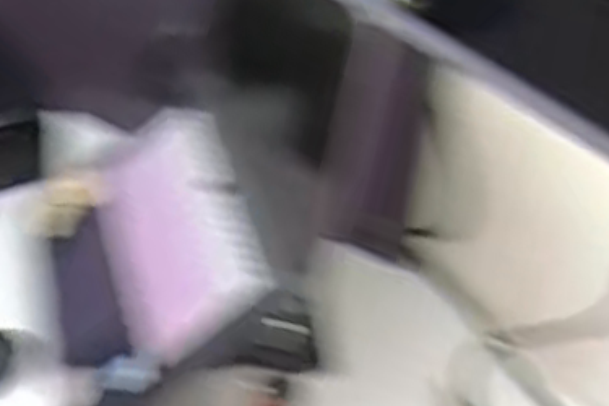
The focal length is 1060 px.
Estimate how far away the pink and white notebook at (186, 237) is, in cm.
91.3
